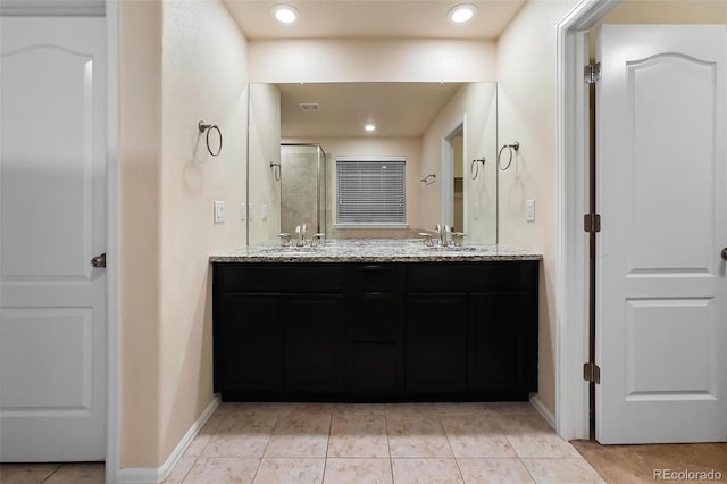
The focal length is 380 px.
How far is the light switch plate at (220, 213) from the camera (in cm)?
225.4
